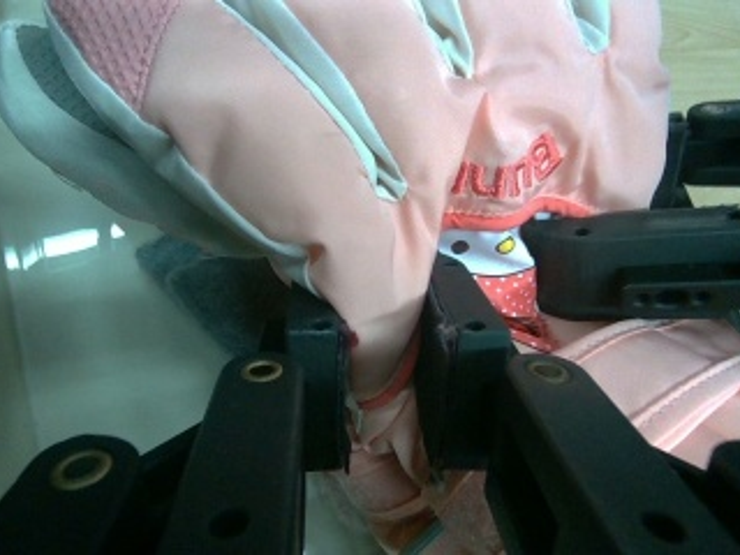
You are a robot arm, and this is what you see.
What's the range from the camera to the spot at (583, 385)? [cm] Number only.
6.7
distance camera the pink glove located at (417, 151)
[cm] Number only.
7.7
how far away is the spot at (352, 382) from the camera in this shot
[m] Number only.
0.092
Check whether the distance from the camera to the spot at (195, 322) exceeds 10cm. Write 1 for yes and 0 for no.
1
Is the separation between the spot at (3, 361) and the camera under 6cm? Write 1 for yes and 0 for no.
0
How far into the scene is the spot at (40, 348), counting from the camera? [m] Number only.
0.144
